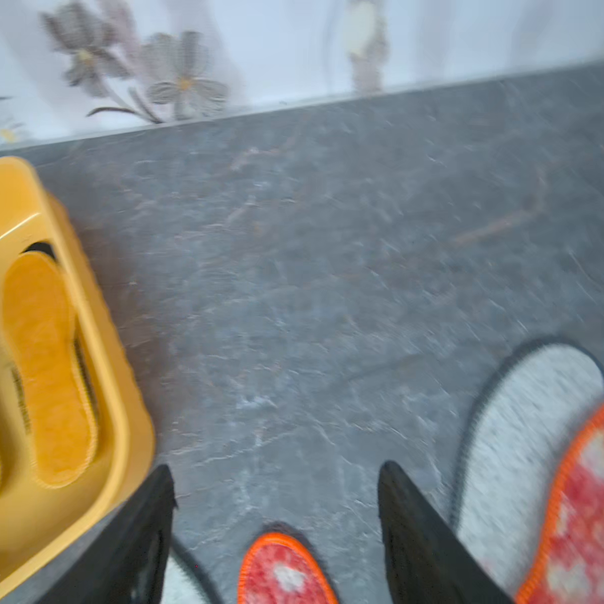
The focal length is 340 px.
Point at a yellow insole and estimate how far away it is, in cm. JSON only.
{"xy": [36, 313], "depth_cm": 33.2}
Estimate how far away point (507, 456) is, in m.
0.245
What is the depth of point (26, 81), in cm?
41.0
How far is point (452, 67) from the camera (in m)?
0.383
